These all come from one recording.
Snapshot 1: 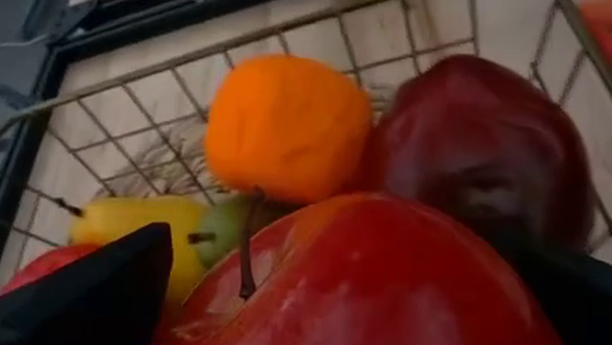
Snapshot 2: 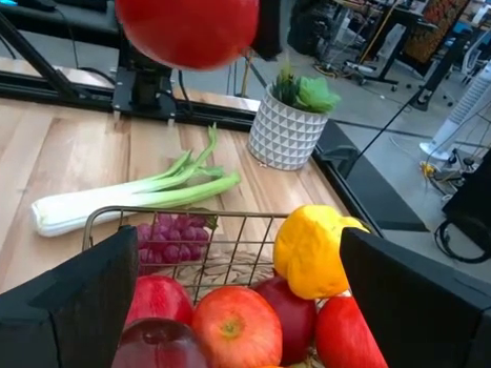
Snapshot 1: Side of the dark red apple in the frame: right.
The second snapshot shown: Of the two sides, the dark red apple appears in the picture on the left.
